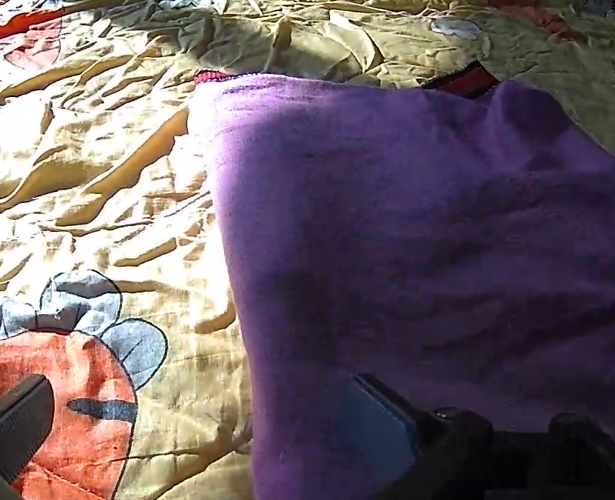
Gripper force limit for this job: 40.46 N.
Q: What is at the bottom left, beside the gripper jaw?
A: It's an orange and grey cartoon-like print on the yellow cloth.
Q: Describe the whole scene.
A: A purple cloth item with bits of red and black at its top edge is spread over a rumpled yellow sheet with cartoon-like prints. Bright light falls on the left side while much of the purple cloth is in shadow. Dark gripper jaws reach in from the bottom of the view.
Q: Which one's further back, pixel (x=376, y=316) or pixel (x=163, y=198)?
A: Pixel (x=163, y=198)
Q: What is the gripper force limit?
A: 40.46 N
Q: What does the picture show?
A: A purple piece of fabric lies on a wrinkled yellow printed cloth, with a dark gripper in view at the bottom.
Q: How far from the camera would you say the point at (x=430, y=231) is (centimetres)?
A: ~26.0 cm
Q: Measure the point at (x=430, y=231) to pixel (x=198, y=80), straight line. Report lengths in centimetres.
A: ~23.9 cm
